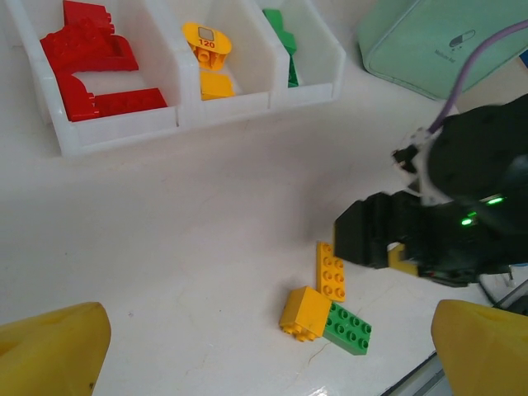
- Gust hitting the green brick at pixel (x=346, y=328) on its outward-facing side: would it move left or right in the photo? Answer in JSON.
- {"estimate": "left"}
- Which half of the picture would contain the part of the white bins at pixel (x=124, y=136), left or right, after a flip that keeps the top and bottom edges where they are? Answer in JSON.
- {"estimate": "right"}
